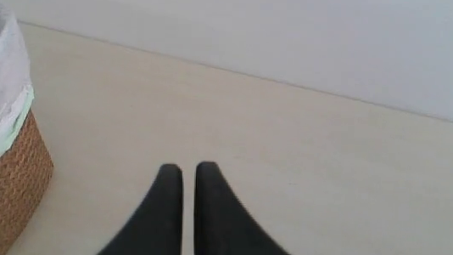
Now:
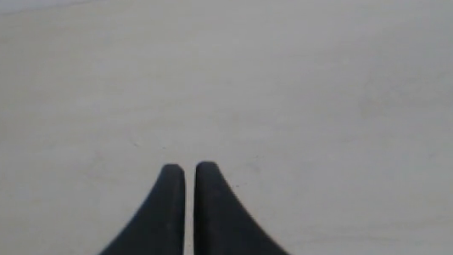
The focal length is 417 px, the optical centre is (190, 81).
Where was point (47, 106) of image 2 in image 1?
hidden
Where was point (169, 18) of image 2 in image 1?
[281, 134]
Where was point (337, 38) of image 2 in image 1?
[436, 247]
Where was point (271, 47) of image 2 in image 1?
[372, 227]
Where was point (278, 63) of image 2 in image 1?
out of view
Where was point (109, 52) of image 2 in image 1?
[220, 157]
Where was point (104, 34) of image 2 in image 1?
[218, 128]
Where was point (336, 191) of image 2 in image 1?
out of view
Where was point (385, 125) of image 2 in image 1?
out of view
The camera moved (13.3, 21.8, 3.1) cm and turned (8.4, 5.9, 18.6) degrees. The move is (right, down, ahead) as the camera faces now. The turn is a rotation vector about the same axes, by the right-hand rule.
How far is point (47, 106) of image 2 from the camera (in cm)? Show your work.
Match in image 1: hidden, so can't triangulate
Depth by eye ~ 46.8 cm
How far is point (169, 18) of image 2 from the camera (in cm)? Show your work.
Match in image 1: (281, 134)
Lens distortion: small
Corrected for the turn = (281, 134) rotated by (-8.4, -5.9, -18.6) degrees = (261, 170)
Parallax in y = 170 - 18 = 152 px
Pixels from centre = 170 - 81 = 89 px
Depth = (focal length * move down - pixels from centre * move ahead) / parallax = (417 * 21.8 - 89 * 3.1) / 152 = (9090.6 - 275.9) / 152 = 8814.7 / 152 = 58.0 cm
